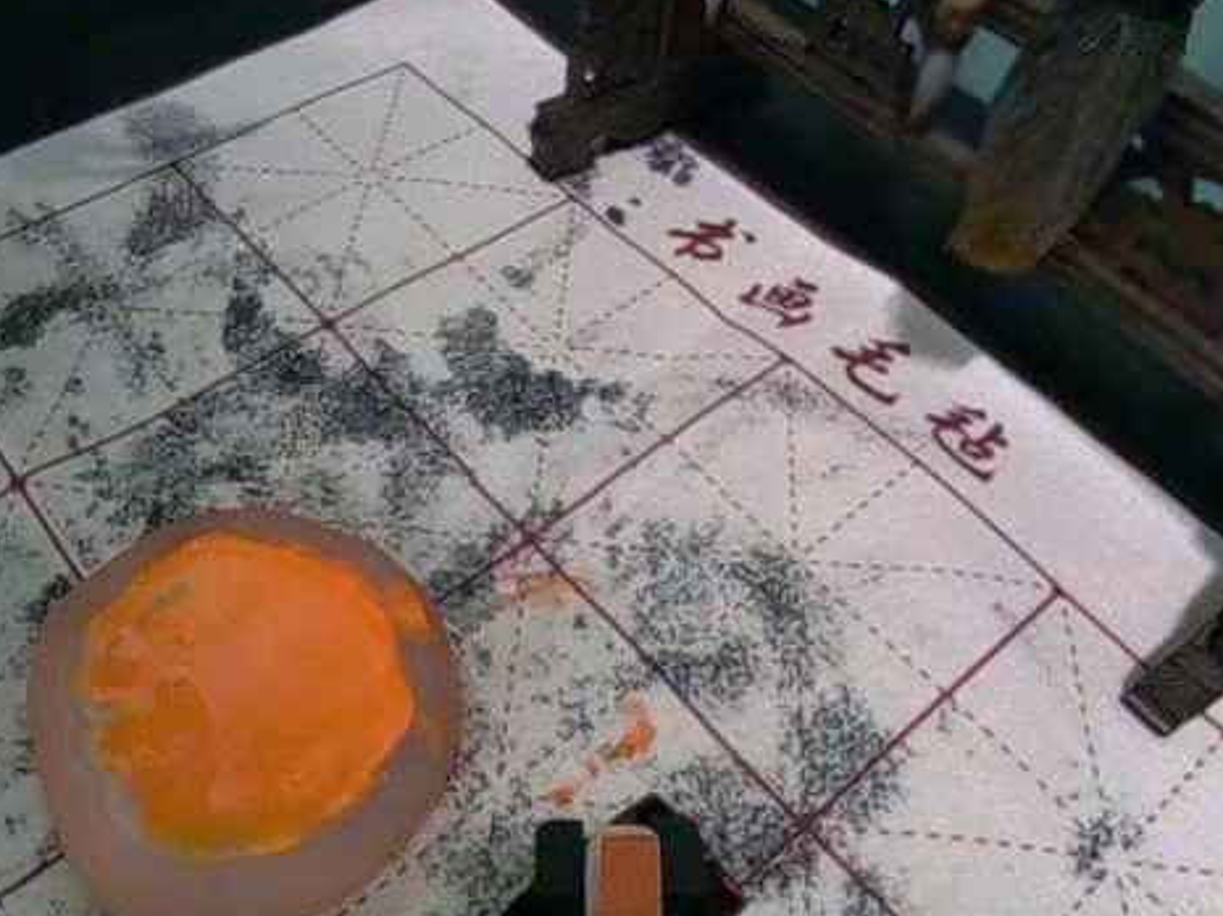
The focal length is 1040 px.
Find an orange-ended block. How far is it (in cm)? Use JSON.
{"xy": [627, 898], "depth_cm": 14.2}
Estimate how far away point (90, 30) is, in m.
0.398
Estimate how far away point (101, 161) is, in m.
0.355
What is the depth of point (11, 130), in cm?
36.2
